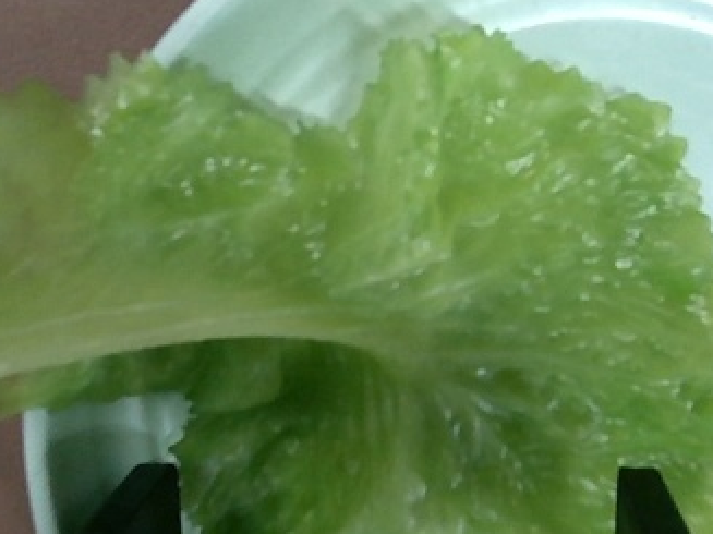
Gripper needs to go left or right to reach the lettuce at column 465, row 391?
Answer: Right
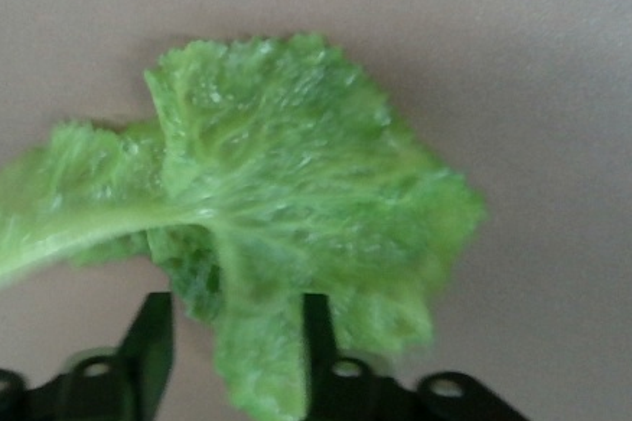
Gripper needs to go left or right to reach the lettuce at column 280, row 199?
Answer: Right
